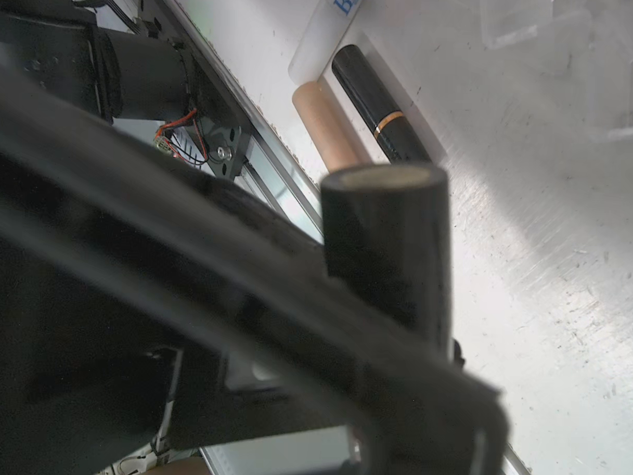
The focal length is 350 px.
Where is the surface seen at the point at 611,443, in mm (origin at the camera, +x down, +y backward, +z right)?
(91, -136, 139)

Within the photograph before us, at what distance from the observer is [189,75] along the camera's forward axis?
0.330 m

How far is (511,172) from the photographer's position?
155mm

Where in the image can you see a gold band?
(376, 105)

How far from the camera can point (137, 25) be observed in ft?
1.228

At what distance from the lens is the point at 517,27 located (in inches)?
5.68

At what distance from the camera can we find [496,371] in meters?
0.176

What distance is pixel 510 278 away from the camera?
0.531 feet

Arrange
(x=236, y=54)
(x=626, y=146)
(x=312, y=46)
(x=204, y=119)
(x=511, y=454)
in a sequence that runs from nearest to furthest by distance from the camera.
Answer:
(x=626, y=146) < (x=511, y=454) < (x=312, y=46) < (x=236, y=54) < (x=204, y=119)

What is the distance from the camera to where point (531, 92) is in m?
0.143

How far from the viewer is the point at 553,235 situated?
144mm

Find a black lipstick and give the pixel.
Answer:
(388, 246)

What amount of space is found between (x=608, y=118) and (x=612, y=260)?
0.054 m

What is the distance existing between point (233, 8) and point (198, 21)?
55 millimetres

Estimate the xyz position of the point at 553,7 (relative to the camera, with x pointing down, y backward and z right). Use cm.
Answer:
(-8.7, -13.3, 9.5)

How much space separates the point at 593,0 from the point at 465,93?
0.187 ft

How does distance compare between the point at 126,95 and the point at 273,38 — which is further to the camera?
the point at 126,95

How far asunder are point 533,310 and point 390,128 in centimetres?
11.6

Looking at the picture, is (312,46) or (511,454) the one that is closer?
(511,454)
